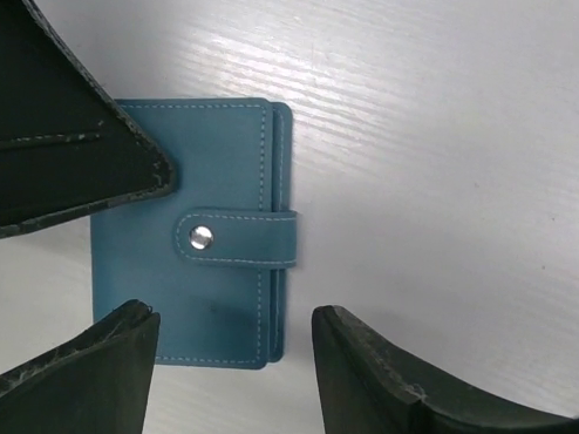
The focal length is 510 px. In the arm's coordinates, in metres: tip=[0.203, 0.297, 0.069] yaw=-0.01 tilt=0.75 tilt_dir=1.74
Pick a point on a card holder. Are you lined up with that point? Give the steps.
Card holder: pixel (195, 249)
Going straight down, the gripper lands at: (253, 286)
Error right in the image ~ -0.022 m
Error up in the image ~ 0.014 m
Image right, in the arm's axes = (cos(yaw), sin(yaw)) = (cos(-0.01), sin(-0.01)) = (1.000, -0.010)
Image up, in the arm's axes = (-sin(yaw), cos(yaw)) = (0.010, 1.000)
Move = error right * image right + error up * image up = -0.022 * (1.000, -0.010) + 0.014 * (0.010, 1.000) = (-0.022, 0.014) m
Target = tip + move = (0.203, 0.297) + (-0.022, 0.014) = (0.181, 0.311) m
Distance to move = sqrt((-0.022)**2 + 0.014**2) = 0.026 m
Lined up (within 0.02 m)? 0.026 >= 0.02, so no
